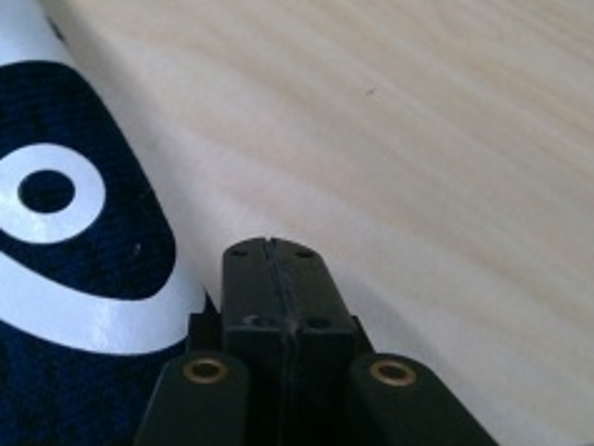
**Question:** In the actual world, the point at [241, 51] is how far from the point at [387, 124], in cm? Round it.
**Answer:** Around 4 centimetres, point to point.

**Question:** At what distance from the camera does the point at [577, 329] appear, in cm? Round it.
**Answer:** That's 13 centimetres.

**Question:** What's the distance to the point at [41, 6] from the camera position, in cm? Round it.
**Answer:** The point at [41, 6] sits about 15 centimetres away.

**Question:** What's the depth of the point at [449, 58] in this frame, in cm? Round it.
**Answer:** Roughly 16 centimetres.

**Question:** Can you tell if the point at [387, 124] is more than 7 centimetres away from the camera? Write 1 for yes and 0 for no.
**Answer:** 1

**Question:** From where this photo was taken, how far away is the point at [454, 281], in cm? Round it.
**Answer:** Approximately 13 centimetres.

